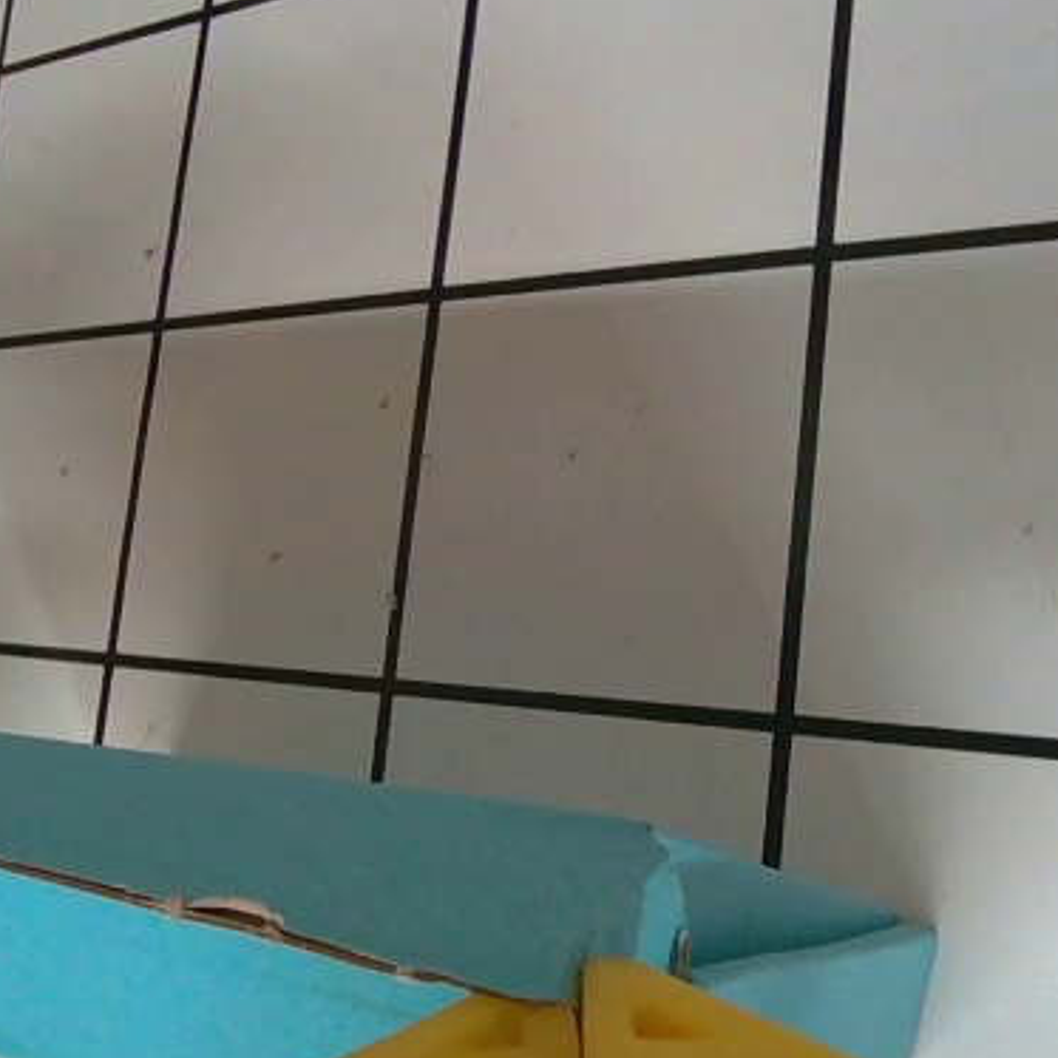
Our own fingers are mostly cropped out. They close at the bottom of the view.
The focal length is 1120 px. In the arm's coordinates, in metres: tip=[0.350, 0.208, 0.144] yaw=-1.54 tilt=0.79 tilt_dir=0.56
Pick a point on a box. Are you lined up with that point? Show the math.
Box: at (219, 900)
Going straight down, the gripper lands at: (878, 935)
Error right in the picture ≈ -0.040 m
Error up in the picture ≈ 0.011 m
Picture right, in the arm's axes = (cos(yaw), sin(yaw)) = (cos(-1.54), sin(-1.54)) = (0.031, -1.000)
Picture up, in the arm's axes = (-sin(yaw), cos(yaw)) = (1.000, 0.031)
Move = error right × picture right + error up × picture up = -0.040 × (0.031, -1.000) + 0.011 × (1.000, 0.031) = (0.010, 0.040) m
New position = tip + move = (0.350, 0.208) + (0.010, 0.040) = (0.360, 0.248) m
Distance to move = √(0.010² + 0.040²) = 0.041 m
Lined up (within 0.02 m)? 0.041 ≥ 0.02, so no
